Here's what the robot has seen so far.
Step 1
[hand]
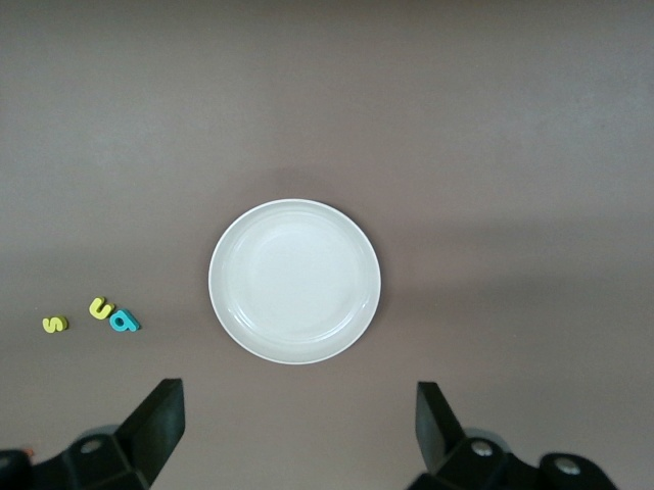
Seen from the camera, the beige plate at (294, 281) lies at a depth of 479 mm.
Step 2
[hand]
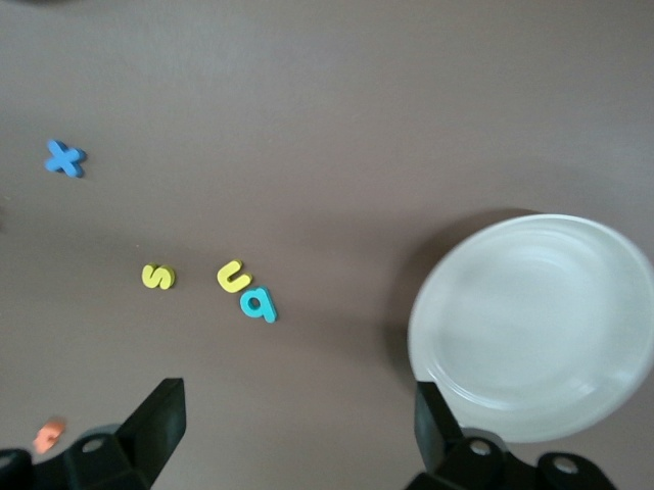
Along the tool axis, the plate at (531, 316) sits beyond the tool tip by 167 mm.
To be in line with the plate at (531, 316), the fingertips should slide 184 mm right.
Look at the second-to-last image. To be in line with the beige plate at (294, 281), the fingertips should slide 28 mm left.
